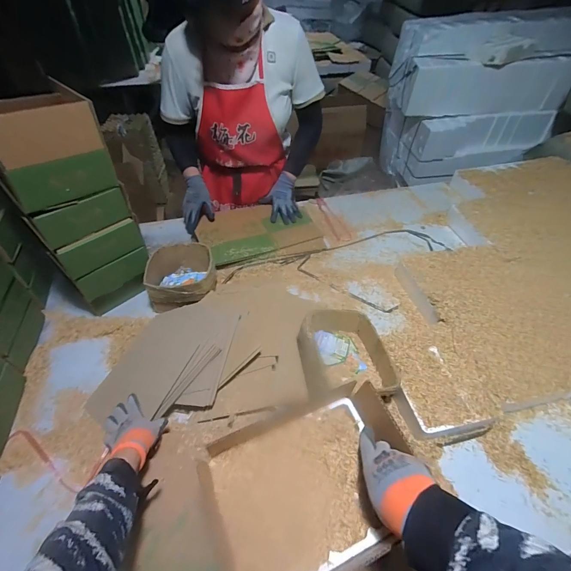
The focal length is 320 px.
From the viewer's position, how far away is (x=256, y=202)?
4.146 feet

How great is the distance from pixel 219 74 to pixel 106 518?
1044 mm

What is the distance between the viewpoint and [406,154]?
2.014 meters

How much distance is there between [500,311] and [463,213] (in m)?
0.467

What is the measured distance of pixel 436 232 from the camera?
120.5cm

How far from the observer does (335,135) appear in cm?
225.4

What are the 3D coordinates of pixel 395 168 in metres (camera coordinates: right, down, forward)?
(0.736, -0.785, 2.129)

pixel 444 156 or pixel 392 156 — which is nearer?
pixel 444 156

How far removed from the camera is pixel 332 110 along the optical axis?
84.22 inches

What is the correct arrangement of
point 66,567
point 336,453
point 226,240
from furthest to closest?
point 226,240
point 336,453
point 66,567

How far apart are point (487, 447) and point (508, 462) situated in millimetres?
44

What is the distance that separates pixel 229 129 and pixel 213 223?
0.323 m

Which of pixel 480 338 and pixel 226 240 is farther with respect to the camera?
pixel 226 240

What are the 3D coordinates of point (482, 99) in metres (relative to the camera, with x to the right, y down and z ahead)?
(1.094, -1.034, 1.763)

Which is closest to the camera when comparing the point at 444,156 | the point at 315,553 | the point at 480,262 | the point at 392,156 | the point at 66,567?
the point at 66,567

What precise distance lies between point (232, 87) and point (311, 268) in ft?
1.976

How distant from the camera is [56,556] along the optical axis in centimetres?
34.3

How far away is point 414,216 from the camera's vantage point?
1264 mm

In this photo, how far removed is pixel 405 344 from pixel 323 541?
0.473m

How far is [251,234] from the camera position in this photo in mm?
1168

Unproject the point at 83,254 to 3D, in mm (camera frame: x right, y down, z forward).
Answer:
(-493, -76, 774)

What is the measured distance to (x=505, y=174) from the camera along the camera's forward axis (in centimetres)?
137.5

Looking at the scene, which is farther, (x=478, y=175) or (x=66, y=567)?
(x=478, y=175)
